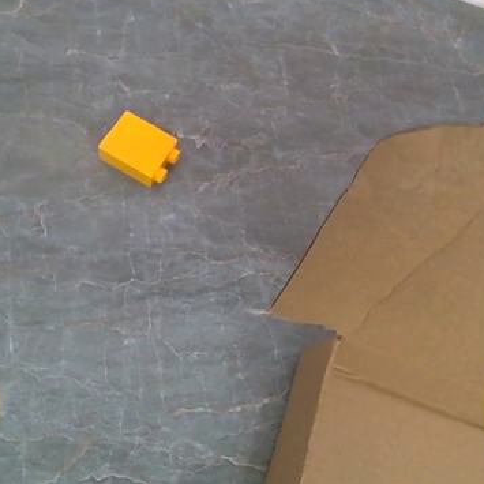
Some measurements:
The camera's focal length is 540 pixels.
Question: With the small yellow block at (139, 149) as reference, answer right or left: where is the plain brown cardboard paper box at (382, 406) in the image?
Answer: right

Question: Using the plain brown cardboard paper box at (382, 406) as the anchor, which vertical direction in the image is the small yellow block at (139, 149)? Answer up or down.
Answer: up

